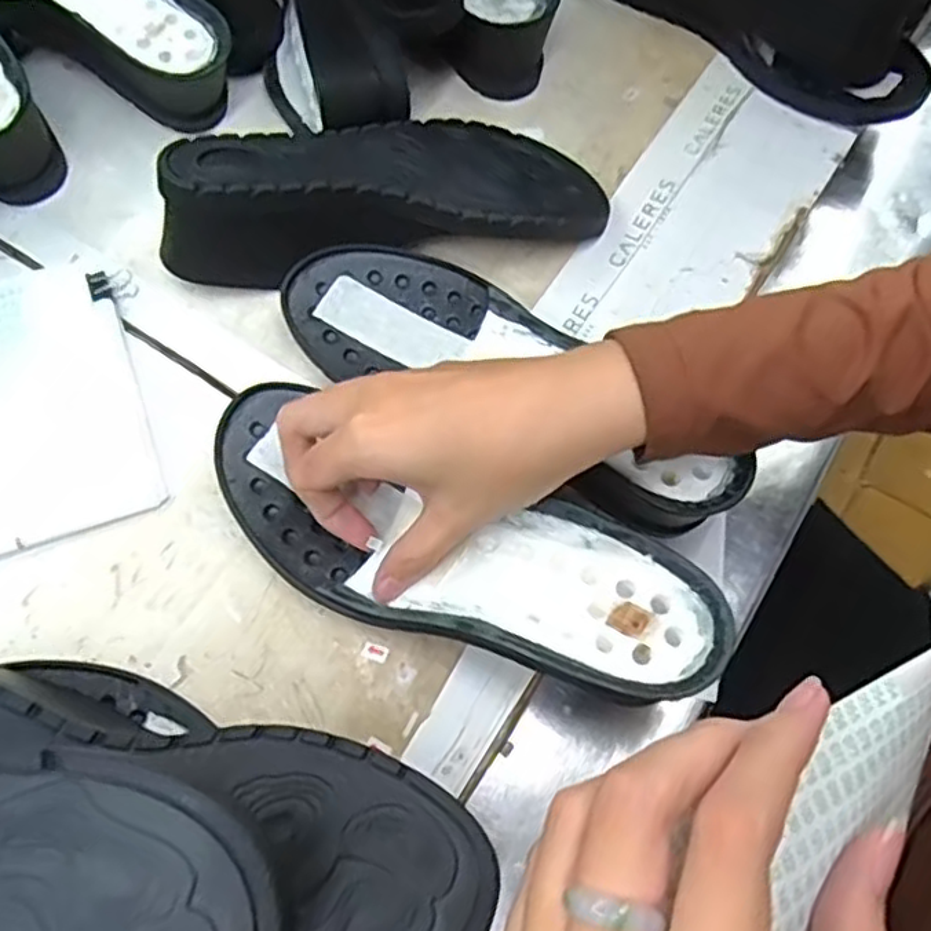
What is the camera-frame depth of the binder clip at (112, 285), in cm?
45.6
